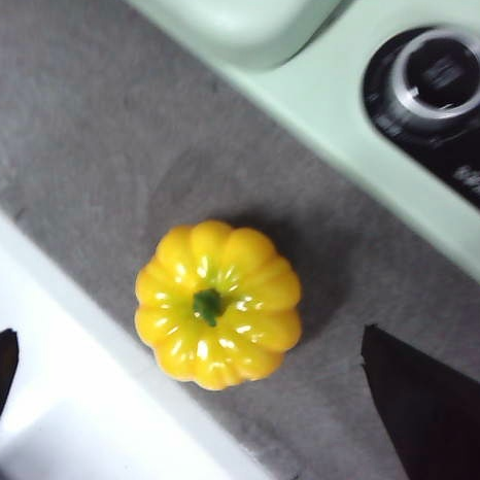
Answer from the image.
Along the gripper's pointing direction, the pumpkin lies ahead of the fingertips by 8 centimeters.
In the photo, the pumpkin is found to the right of the gripper.
